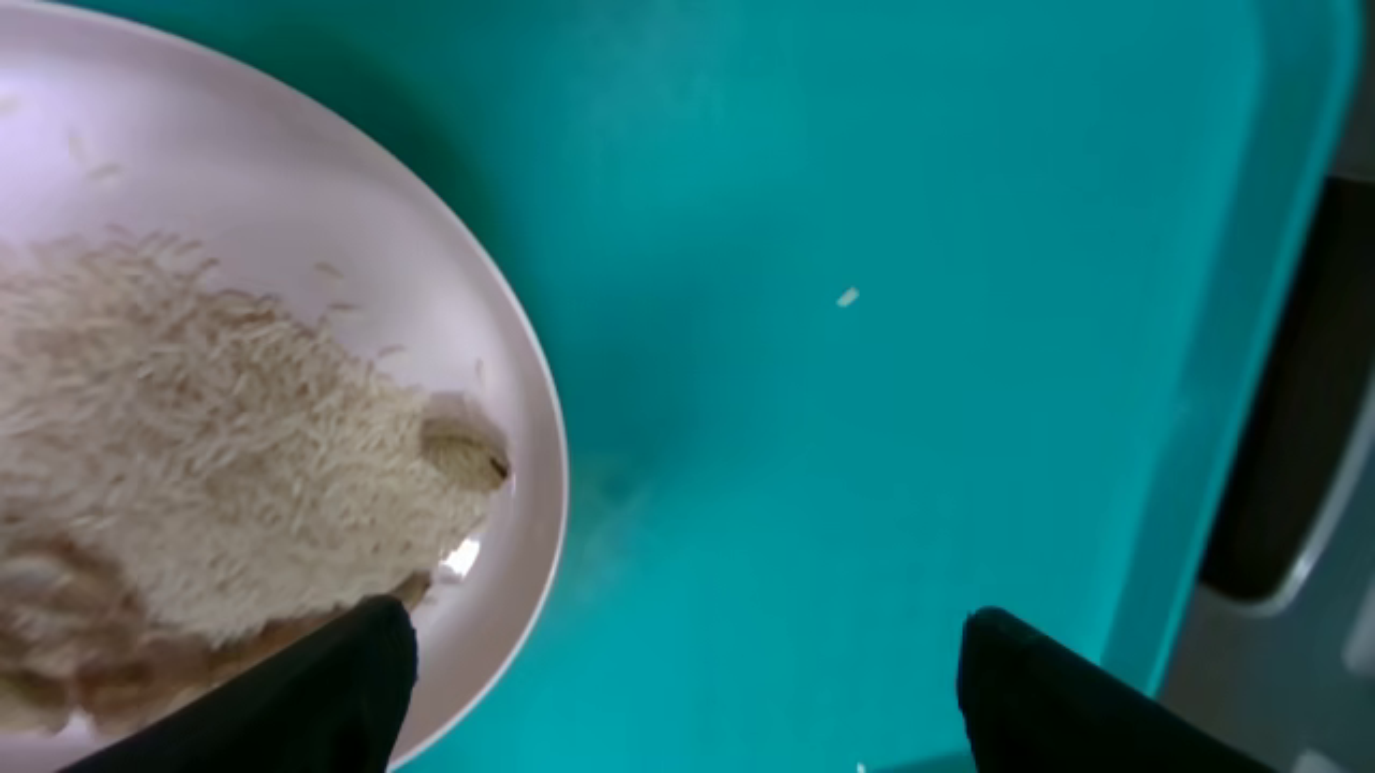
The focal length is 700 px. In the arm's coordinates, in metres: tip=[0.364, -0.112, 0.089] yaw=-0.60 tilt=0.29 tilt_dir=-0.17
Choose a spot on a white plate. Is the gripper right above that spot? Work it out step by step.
White plate: pixel (160, 140)
Where the gripper would land: (592, 402)
Gap right in the picture ≈ -0.082 m
Gap up in the picture ≈ 0.063 m
Picture right, in the arm's axes = (cos(yaw), sin(yaw)) = (cos(-0.60), sin(-0.60)) = (0.825, -0.565)
Picture up, in the arm's axes = (-sin(yaw), cos(yaw)) = (0.565, 0.825)
Move = gap right × picture right + gap up × picture up = -0.082 × (0.825, -0.565) + 0.063 × (0.565, 0.825) = (-0.032, 0.098) m
Target = tip + move = (0.364, -0.112) + (-0.032, 0.098) = (0.332, -0.014) m
Length of the move = √((-0.032)² + 0.098²) = 0.103 m
Lined up (within 0.02 m)? 0.103 ≥ 0.02, so no
